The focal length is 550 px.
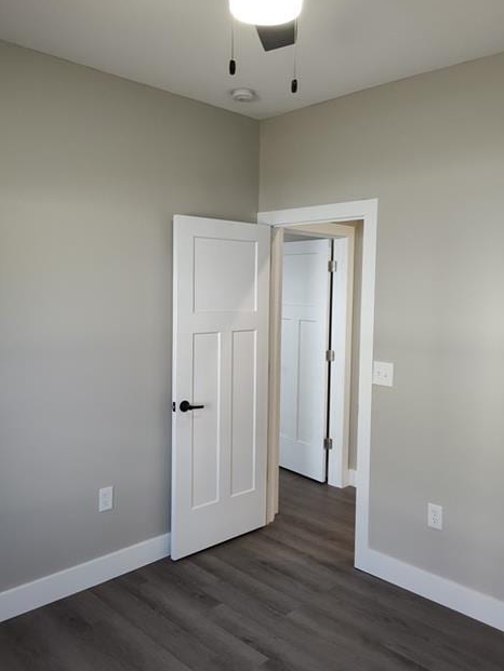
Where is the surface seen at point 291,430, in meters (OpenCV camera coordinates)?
(0.34, 0.81, 4.69)

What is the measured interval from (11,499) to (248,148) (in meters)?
2.47

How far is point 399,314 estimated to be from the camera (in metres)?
2.91

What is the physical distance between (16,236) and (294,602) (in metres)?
2.26

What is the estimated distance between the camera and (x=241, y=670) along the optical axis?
7.54ft

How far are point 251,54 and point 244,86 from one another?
44cm

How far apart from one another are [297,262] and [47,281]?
2378 millimetres

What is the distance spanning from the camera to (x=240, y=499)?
3.46 metres

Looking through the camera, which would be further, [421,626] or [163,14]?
[421,626]

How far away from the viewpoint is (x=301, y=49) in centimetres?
246

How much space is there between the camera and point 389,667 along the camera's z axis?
234cm

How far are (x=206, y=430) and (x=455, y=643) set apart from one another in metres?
1.62

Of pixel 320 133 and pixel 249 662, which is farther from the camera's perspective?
pixel 320 133

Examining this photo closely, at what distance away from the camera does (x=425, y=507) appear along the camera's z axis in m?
2.86

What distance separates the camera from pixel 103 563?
2.94m

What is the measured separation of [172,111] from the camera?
10.1 feet

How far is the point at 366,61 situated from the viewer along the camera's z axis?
2.60 metres

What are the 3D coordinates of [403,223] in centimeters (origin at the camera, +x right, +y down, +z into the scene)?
(80, -59, 288)

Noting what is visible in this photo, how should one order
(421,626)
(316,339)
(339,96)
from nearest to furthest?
1. (421,626)
2. (339,96)
3. (316,339)

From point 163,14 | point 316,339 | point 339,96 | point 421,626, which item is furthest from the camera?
point 316,339

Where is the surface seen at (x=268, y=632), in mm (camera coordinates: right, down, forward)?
(76, 1373, 2557)

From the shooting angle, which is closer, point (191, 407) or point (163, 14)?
point (163, 14)

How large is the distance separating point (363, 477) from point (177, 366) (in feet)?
3.96
